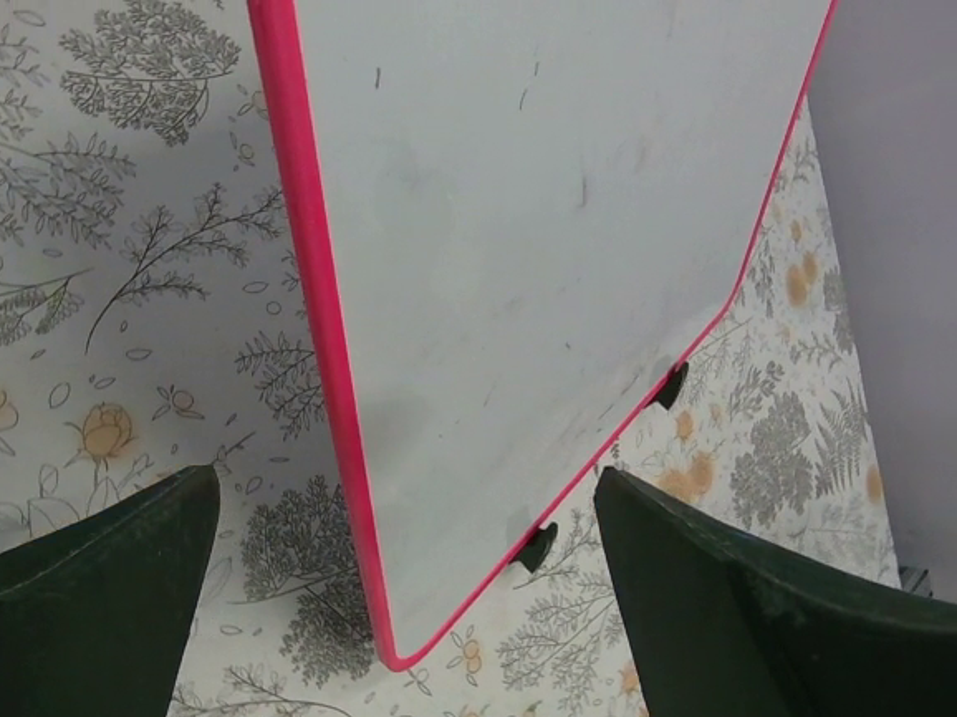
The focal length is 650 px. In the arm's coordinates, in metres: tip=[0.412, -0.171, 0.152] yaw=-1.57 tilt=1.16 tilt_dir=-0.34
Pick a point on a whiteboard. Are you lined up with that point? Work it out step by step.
Whiteboard: pixel (528, 182)
Where the gripper would land if it went straight down: (337, 486)
Error right in the picture ~ 0.035 m
Error up in the picture ~ 0.083 m
Picture right, in the arm's axes = (cos(yaw), sin(yaw)) = (cos(-1.57), sin(-1.57)) = (0.001, -1.000)
Picture up, in the arm's axes = (-sin(yaw), cos(yaw)) = (1.000, 0.001)
Move = error right * picture right + error up * picture up = 0.035 * (0.001, -1.000) + 0.083 * (1.000, 0.001) = (0.083, -0.035) m
New position = tip + move = (0.412, -0.171) + (0.083, -0.035) = (0.495, -0.206) m
Length of the move = sqrt(0.083**2 + (-0.035)**2) = 0.090 m
Lined up (within 0.02 m)? 0.090 >= 0.02, so no
